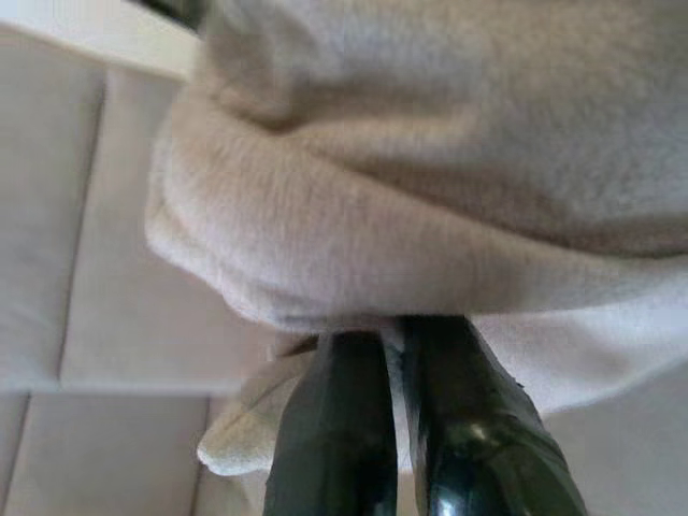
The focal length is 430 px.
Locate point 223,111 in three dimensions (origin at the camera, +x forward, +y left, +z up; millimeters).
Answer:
(69, 19, 25)

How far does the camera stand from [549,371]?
4.77 inches

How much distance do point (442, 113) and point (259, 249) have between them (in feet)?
0.107

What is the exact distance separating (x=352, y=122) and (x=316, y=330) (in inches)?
1.39

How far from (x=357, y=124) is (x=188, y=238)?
0.033 m

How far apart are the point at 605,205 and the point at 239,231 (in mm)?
54

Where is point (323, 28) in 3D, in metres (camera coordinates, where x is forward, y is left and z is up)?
(0.060, 0.003, 0.033)

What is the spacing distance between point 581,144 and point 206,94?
0.057 m

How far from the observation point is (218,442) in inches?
4.15

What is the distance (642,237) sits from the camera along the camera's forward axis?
0.065m

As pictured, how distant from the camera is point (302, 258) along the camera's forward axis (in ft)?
0.201

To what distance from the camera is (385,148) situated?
0.063 m

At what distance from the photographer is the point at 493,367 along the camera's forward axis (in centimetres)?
6.1

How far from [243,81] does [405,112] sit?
0.087ft

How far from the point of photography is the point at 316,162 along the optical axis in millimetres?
63

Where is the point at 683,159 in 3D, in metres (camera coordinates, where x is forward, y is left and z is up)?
(0.058, -0.047, 0.015)

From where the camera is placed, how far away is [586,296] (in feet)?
0.216

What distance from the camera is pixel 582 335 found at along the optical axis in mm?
114
